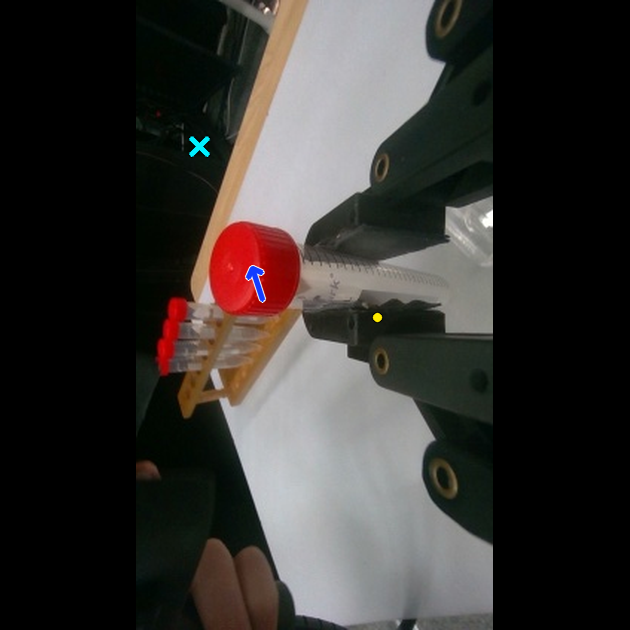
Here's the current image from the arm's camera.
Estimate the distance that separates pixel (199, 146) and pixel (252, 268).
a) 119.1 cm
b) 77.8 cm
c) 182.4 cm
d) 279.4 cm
c
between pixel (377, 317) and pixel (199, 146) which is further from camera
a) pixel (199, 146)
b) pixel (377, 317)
a
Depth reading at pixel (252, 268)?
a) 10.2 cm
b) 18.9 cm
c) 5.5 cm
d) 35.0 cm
c
